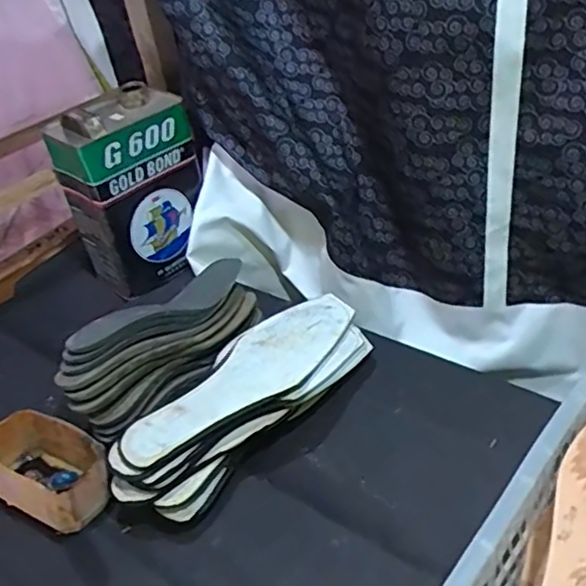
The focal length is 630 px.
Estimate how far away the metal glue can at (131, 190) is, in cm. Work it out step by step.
Endpoints: (98, 96), (169, 278)
True span ≈ 27.4 cm
Span in the image = sqrt((169 - 98)^2 + (278 - 96)^2) = 195 px
Distance from the camera = focal length * true span / span in the image = 630 * 27.4 / 195 = 88.5 cm
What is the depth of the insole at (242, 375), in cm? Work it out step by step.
Endpoints: (120, 441), (354, 313)
True span ≈ 27.8 cm
Span in the image = sqrt((354 - 120)^2 + (441 - 313)^2) = 267 px
Distance from the camera = focal length * true span / span in the image = 630 * 27.8 / 267 = 65.6 cm
